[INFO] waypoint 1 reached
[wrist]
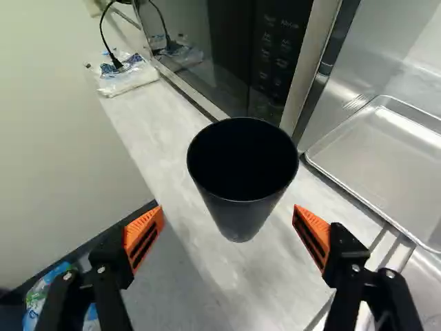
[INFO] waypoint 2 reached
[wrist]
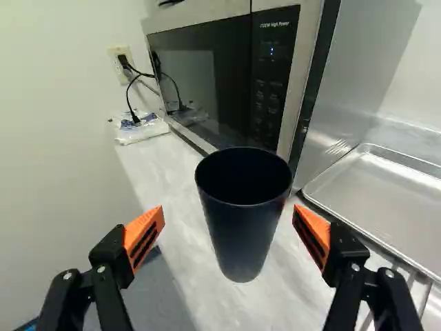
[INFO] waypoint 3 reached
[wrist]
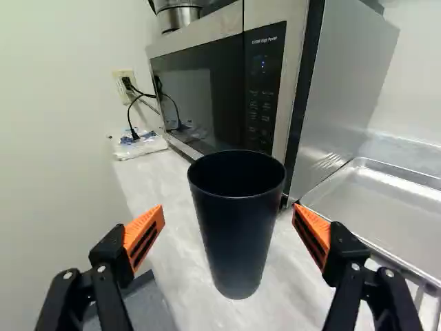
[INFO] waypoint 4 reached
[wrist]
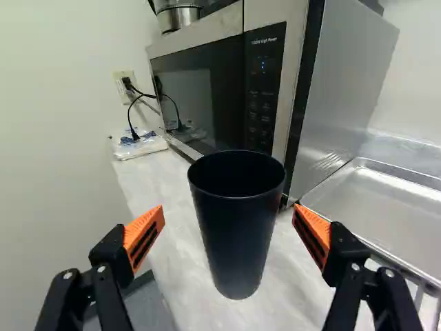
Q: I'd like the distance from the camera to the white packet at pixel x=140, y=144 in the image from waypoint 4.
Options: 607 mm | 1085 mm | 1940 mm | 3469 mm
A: 607 mm
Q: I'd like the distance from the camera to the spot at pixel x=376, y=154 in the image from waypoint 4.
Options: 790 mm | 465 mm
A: 465 mm
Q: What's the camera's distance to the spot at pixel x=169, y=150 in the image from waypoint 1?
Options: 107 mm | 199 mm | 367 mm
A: 367 mm
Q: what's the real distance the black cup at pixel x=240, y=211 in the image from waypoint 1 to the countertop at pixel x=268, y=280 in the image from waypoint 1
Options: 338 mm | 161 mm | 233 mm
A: 161 mm
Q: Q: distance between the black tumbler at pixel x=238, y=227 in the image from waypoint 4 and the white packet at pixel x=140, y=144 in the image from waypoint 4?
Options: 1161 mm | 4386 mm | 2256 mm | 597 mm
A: 597 mm
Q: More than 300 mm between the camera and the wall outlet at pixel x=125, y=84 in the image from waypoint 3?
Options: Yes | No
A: Yes
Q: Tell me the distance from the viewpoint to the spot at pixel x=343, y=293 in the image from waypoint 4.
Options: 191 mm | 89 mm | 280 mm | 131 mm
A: 89 mm
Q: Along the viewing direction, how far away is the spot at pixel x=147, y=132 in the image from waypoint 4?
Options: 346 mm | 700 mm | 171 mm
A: 700 mm
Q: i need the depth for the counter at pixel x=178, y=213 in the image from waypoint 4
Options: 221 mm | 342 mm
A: 342 mm
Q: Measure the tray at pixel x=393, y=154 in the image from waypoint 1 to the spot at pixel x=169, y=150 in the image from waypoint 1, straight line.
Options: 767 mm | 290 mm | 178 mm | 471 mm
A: 471 mm
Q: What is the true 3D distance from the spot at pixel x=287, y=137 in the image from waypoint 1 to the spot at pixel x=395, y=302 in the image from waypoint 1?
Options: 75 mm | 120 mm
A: 120 mm
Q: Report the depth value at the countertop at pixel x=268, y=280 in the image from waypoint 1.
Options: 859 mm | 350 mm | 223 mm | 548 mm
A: 223 mm
